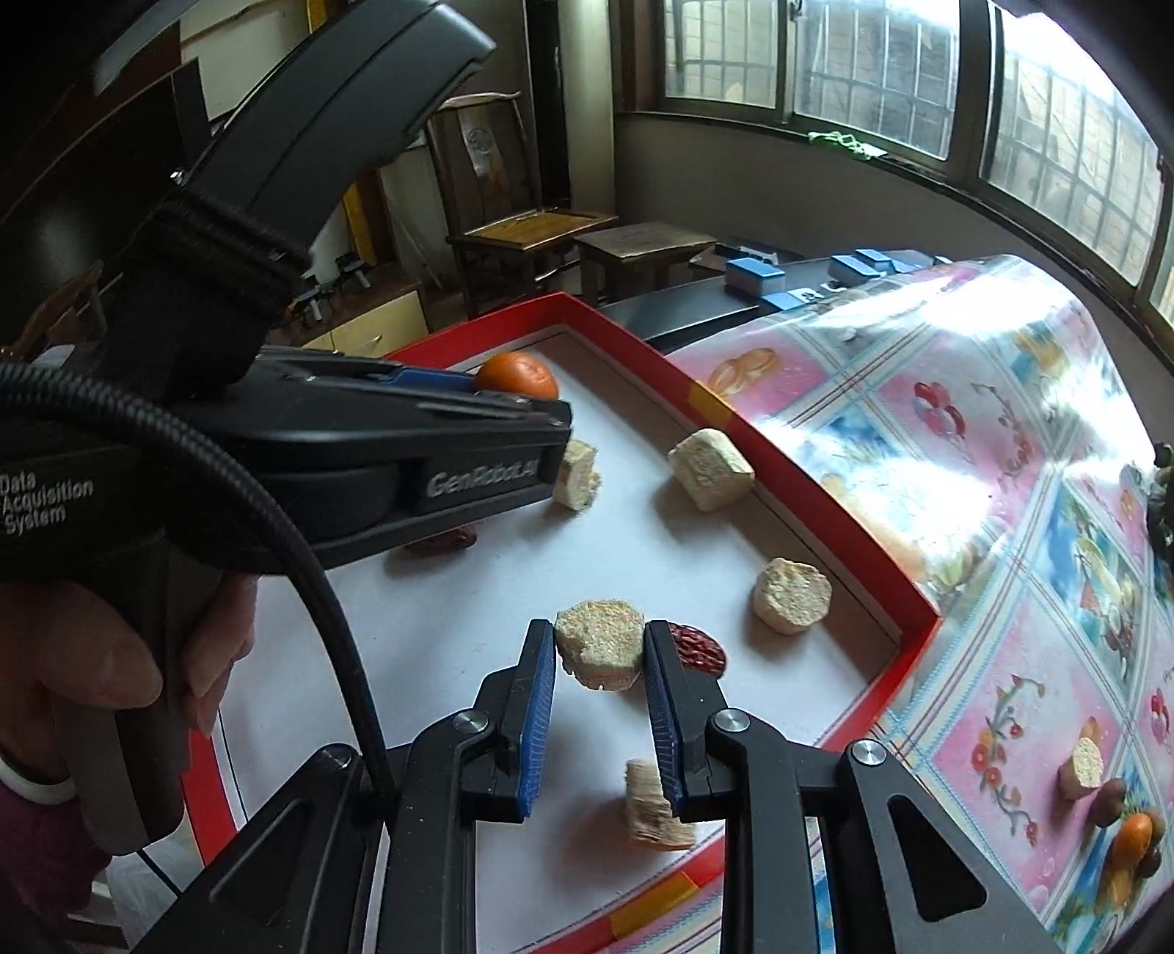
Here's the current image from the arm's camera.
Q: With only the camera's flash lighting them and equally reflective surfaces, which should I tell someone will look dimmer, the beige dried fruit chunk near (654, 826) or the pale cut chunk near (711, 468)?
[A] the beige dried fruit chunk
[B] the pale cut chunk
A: B
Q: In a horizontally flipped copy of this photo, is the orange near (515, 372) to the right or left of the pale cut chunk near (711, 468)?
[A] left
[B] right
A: B
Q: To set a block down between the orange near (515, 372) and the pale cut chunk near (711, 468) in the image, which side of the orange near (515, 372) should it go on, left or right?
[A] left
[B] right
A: B
